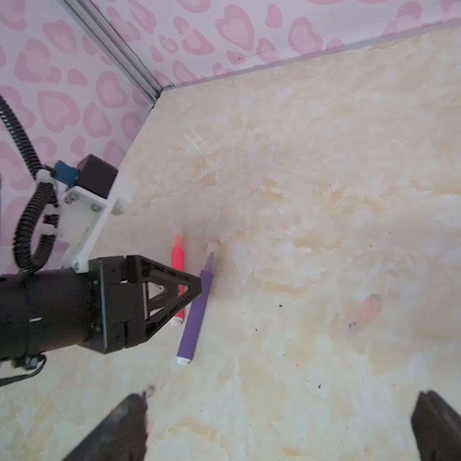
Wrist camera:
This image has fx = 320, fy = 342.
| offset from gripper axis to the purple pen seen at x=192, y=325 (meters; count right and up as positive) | -0.091, -0.163 |
